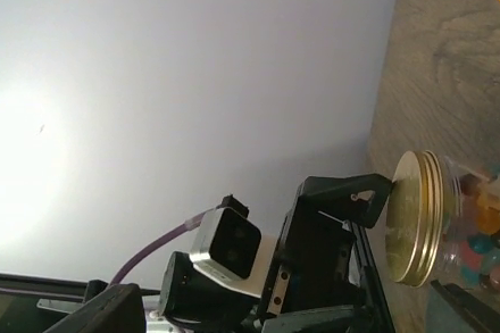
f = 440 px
To get the lid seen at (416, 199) more centred, should the arm rotate the camera a bit right?
yes
If the two vertical halves of the frame changed places, would the jar be found to the left of the centre line?
yes
Does moving the lid to the image centre require increasing its x-coordinate?
no
